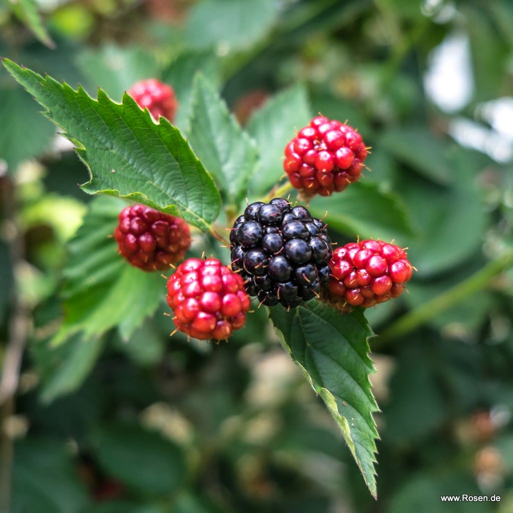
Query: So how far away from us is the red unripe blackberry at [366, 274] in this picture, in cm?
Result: That's 17.3 centimeters.
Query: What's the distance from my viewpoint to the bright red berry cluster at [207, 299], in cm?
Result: About 16.6 centimeters from the camera.
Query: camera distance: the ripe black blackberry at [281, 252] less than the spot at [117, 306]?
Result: Yes
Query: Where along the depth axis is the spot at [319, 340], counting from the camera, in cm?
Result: Roughly 18.3 centimeters.
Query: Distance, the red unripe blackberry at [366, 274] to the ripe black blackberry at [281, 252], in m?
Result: 0.019 meters
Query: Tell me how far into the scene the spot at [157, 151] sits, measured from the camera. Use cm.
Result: Roughly 18.4 centimeters from the viewpoint.
